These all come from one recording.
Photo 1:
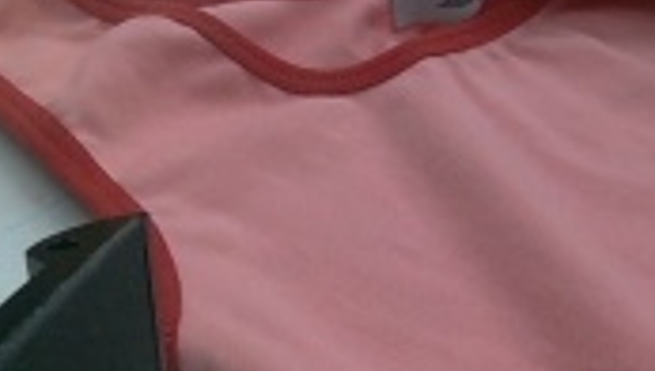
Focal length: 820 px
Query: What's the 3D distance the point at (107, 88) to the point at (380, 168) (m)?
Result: 0.073
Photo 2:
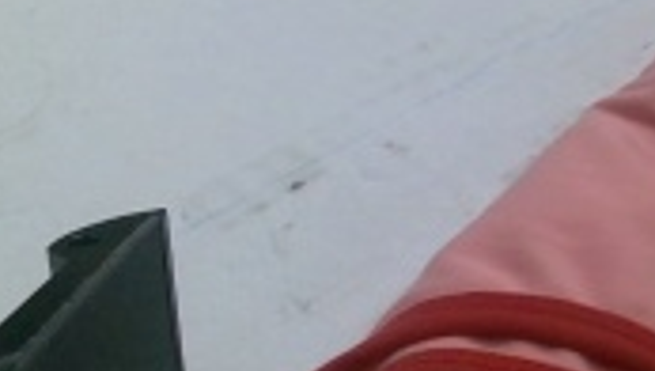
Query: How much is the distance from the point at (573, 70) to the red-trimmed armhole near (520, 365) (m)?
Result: 0.164
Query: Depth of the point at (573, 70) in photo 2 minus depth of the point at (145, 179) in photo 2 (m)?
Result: 0.059
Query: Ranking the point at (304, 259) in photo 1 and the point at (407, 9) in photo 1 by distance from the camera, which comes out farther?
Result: point at (407, 9) in photo 1
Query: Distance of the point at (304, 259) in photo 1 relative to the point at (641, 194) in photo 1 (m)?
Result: 0.091
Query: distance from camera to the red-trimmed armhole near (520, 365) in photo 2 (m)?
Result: 0.138
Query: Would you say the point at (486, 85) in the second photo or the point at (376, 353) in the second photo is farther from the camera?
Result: point at (486, 85) in the second photo
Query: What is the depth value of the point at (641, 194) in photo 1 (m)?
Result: 0.207
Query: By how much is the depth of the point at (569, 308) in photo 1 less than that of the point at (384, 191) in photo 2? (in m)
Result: 0.048
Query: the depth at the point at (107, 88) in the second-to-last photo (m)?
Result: 0.221
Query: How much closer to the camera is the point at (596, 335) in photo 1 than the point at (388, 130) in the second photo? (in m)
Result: 0.078
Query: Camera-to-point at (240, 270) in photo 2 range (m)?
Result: 0.193
